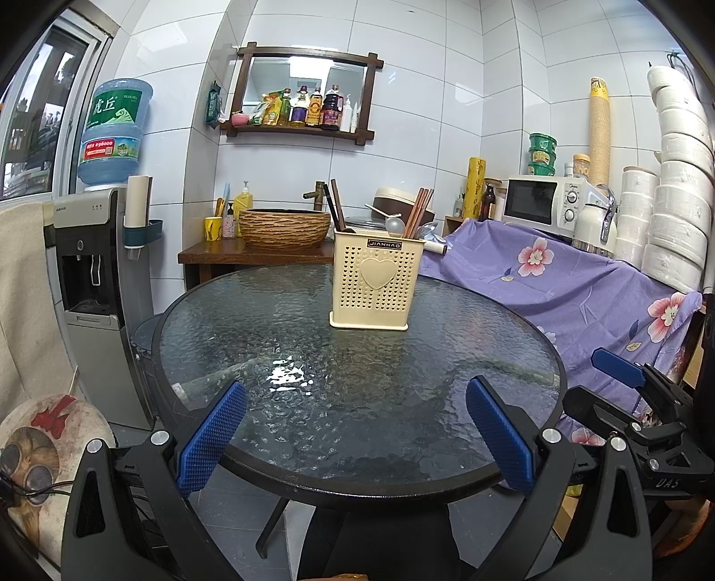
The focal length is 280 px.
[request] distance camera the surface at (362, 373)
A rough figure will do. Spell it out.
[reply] three hundred forty millimetres
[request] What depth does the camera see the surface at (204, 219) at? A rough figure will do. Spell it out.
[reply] one thousand ninety-nine millimetres
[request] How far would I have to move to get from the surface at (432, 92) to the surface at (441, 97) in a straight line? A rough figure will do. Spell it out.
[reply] sixty-five millimetres
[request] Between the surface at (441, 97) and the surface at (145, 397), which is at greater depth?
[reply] the surface at (441, 97)
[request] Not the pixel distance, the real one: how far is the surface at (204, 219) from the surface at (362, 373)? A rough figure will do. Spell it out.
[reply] one thousand one hundred forty-eight millimetres
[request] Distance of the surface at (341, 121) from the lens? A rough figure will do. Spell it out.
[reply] one thousand one hundred twenty-eight millimetres
